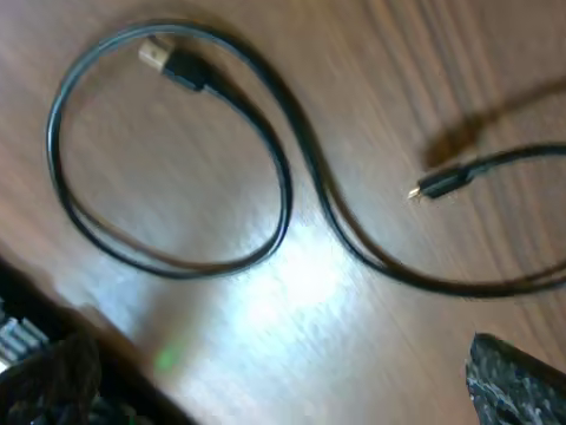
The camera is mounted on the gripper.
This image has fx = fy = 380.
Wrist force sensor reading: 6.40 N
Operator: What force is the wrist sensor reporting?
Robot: 6.40 N
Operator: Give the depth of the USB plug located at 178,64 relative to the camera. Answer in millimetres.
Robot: 192
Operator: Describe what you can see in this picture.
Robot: A black cable with a metal-tipped plug at each end lies loosely curled on a shiny brown wood-grain surface, with dark objects at the lower corners.
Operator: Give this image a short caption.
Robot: Looped black cable on brown wood-grain surface
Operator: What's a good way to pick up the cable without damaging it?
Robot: Grip a plug's black housing gently.
